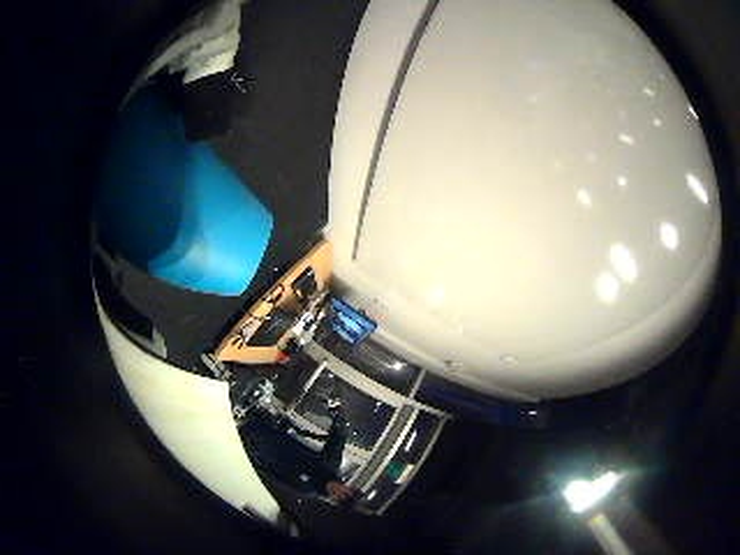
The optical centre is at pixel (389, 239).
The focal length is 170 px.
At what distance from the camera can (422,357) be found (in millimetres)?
1529

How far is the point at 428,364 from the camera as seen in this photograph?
160.9 cm

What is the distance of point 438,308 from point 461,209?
1.813 feet

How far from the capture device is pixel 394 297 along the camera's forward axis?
95.2cm

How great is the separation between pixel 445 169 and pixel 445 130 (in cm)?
9.6

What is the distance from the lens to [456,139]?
364 mm

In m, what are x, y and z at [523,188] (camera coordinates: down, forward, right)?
(-0.110, 0.353, 0.282)

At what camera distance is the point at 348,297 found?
135.9cm

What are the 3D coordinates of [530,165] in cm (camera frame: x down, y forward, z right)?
(-15.5, 31.7, 28.2)

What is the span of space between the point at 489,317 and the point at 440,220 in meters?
0.509

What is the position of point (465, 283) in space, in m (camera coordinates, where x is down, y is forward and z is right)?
(0.174, 0.618, 0.235)

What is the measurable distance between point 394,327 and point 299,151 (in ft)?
4.340

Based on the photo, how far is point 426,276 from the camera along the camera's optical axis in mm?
699

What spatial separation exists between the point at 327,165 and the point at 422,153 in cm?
31.2

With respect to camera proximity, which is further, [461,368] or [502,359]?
[461,368]

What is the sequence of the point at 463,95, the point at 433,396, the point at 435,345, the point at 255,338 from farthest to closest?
1. the point at 433,396
2. the point at 435,345
3. the point at 255,338
4. the point at 463,95

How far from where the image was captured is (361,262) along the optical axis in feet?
2.890

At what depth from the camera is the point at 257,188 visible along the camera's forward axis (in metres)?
0.327

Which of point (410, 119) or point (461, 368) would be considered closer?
point (410, 119)

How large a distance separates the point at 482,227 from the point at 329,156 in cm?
51.0

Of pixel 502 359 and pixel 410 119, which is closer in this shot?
pixel 410 119

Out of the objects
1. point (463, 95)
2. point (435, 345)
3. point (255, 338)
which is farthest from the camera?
point (435, 345)

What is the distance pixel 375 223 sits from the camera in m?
0.655
